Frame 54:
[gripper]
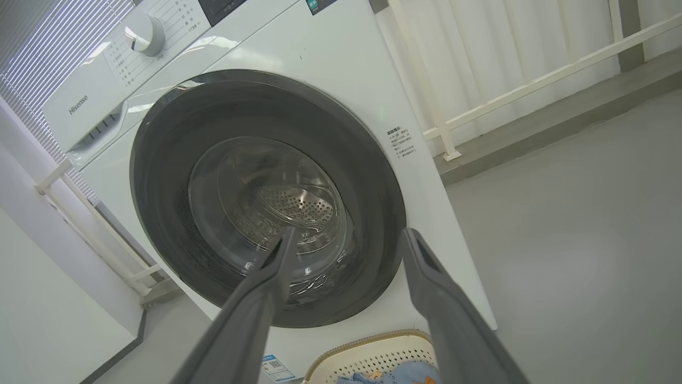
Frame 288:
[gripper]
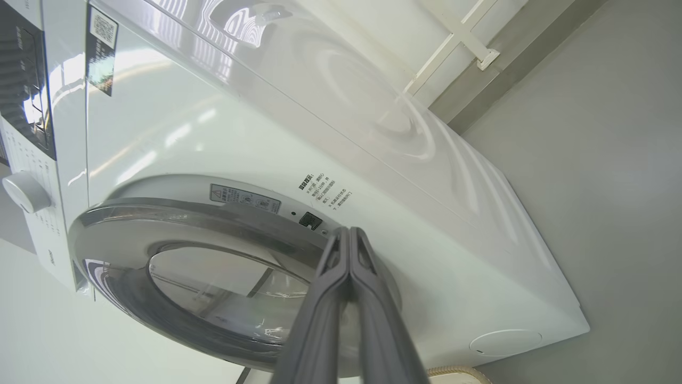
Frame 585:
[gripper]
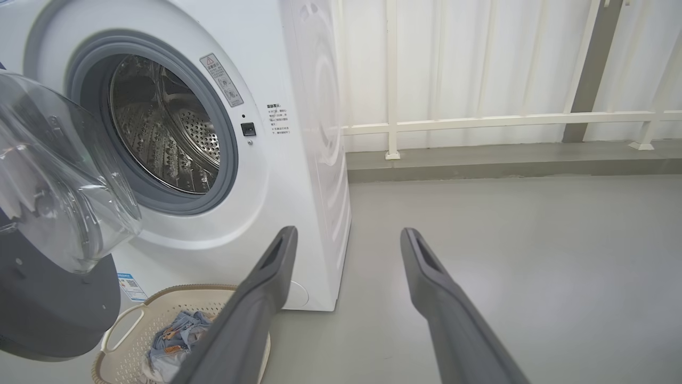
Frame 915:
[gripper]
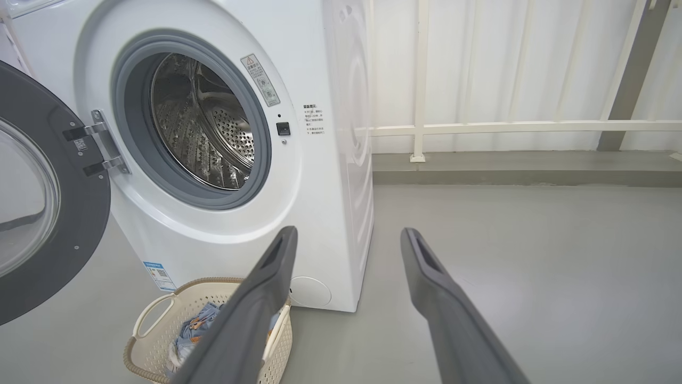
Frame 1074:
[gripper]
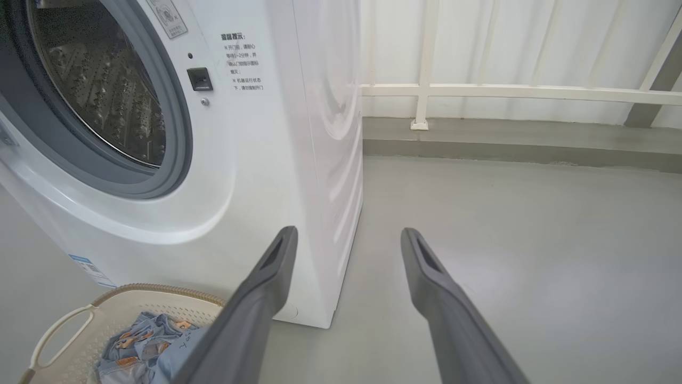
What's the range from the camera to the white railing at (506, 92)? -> Depth: 90.6 centimeters.
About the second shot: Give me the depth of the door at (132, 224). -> About 25.0 centimeters from the camera.
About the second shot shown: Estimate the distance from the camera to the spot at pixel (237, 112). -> Approximately 20.3 centimeters.
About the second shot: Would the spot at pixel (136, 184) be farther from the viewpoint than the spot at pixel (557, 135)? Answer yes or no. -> no
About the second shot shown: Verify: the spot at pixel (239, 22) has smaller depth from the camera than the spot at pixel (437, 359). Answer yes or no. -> yes
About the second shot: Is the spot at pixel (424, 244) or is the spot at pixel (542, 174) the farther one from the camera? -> The more distant is the spot at pixel (542, 174).
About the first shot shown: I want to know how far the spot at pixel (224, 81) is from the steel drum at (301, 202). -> Approximately 25.1 centimeters.
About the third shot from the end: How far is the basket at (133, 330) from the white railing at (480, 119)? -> roughly 131.9 centimeters
